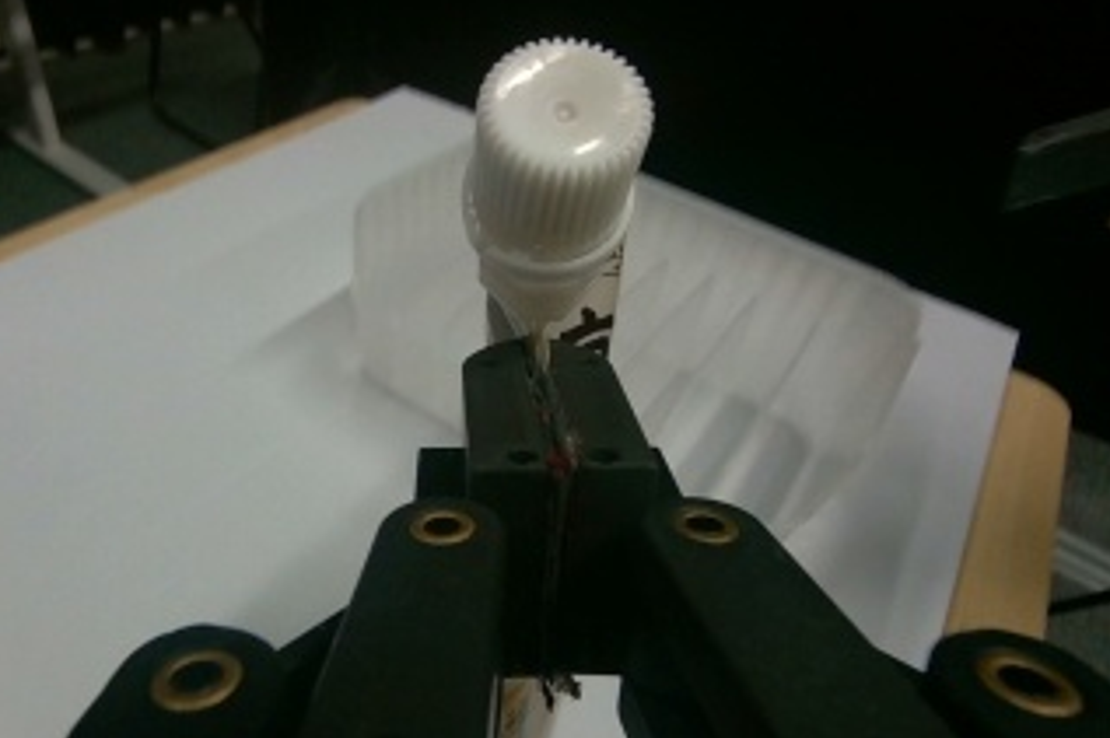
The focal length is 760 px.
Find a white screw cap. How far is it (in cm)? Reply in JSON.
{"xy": [558, 152], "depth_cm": 7.8}
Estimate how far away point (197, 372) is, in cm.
38.4
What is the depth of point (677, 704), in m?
0.071
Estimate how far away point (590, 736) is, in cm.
27.0
